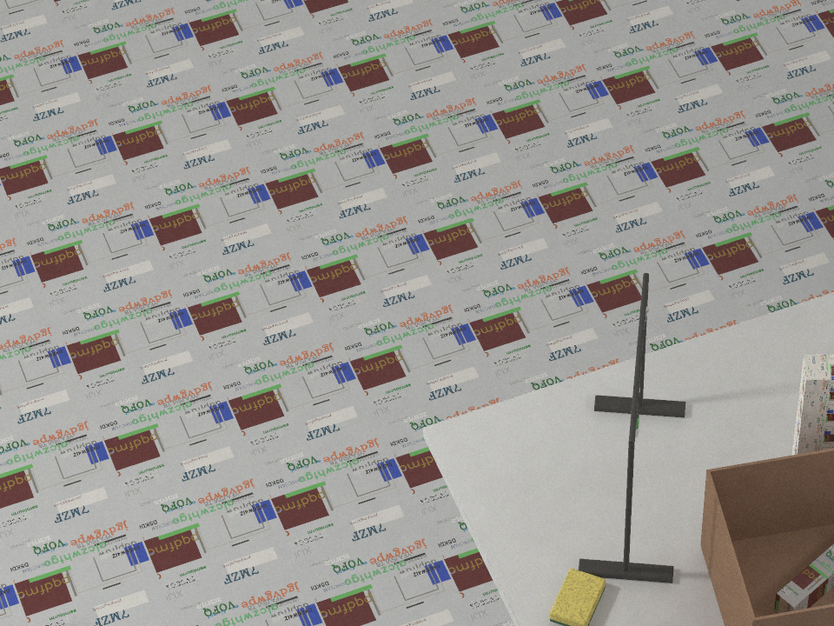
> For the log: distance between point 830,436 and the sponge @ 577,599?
approx 51 cm
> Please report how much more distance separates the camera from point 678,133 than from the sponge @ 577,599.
187 cm.
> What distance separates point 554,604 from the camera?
479 cm from the camera.
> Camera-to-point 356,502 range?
Depth: 604 cm.
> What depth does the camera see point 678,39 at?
The camera is 686 cm from point 678,39.
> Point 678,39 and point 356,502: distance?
Looks like 153 cm.
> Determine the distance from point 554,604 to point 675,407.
Looks like 48 cm.
